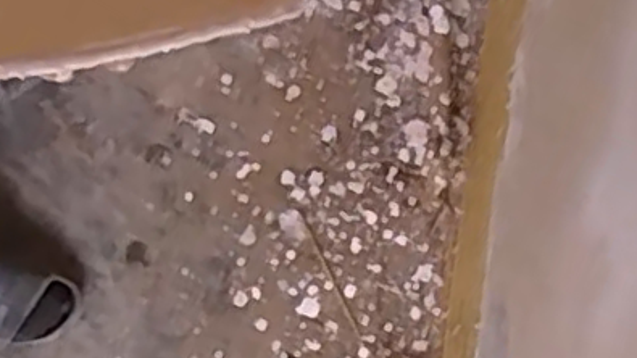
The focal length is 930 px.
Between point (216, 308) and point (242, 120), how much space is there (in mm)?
255

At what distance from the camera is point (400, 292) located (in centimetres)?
123.2

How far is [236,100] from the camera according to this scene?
1.26 meters

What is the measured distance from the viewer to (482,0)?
1282 mm

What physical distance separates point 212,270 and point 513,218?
0.45 metres

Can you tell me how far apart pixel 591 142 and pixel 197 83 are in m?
0.64

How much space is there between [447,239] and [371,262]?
0.11 meters

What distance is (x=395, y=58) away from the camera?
4.205ft

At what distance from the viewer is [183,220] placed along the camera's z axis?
1.24m

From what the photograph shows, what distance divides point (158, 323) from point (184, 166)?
21.0 cm

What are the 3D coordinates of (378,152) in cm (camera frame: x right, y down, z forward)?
(8.0, -3.6, 125.6)

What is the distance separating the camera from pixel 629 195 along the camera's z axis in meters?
0.66

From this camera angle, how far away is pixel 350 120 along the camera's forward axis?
126.4cm

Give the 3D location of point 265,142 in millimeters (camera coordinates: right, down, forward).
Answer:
(-72, -49, 1254)

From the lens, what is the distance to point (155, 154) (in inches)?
49.04

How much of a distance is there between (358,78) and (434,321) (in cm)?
34.4

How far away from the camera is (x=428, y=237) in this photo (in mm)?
1247

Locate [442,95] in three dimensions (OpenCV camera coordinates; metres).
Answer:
(0.165, -0.110, 1.242)
